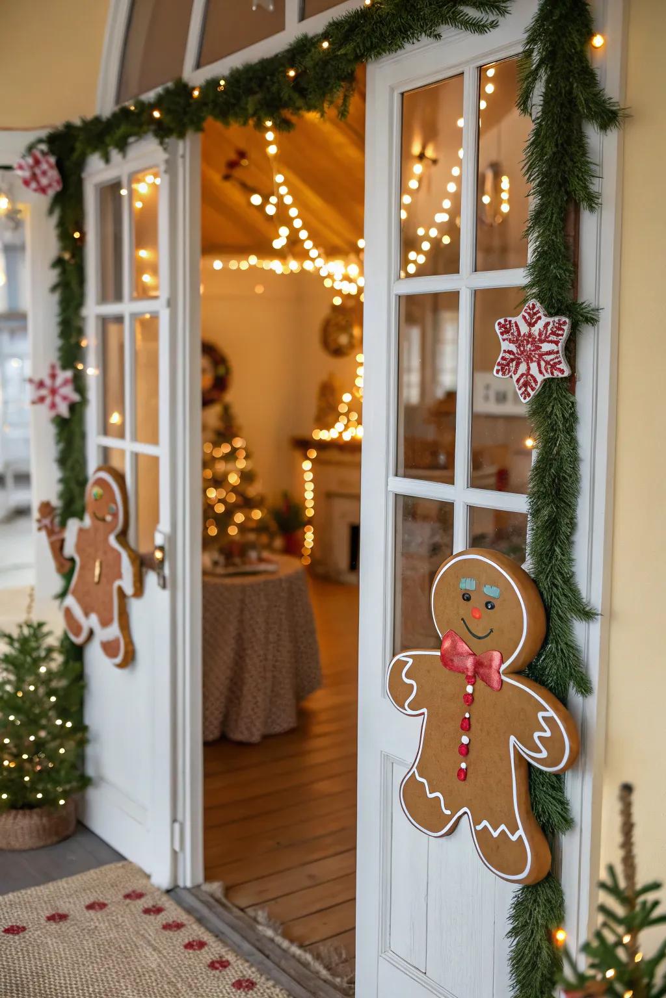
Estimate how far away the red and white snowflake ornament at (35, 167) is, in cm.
381.8
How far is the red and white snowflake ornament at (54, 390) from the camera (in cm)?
395.9
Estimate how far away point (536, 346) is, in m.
2.072
